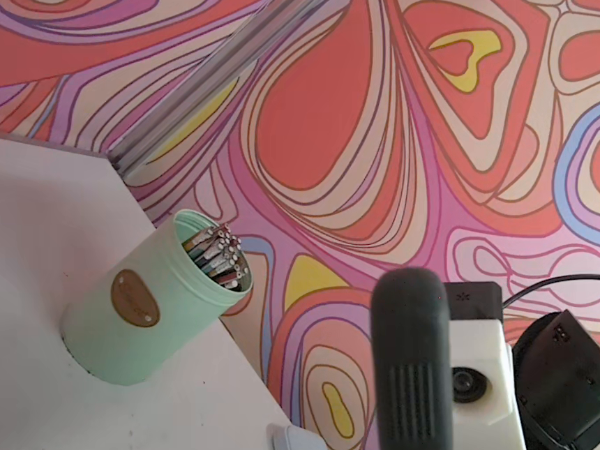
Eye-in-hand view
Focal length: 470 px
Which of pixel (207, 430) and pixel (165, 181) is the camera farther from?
pixel (165, 181)
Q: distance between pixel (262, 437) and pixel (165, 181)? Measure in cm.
43.3
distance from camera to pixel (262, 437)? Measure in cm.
64.4
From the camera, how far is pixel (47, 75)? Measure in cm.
68.4
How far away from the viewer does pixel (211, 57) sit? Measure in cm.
81.8
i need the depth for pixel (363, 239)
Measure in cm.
74.5
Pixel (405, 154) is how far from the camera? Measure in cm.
72.4
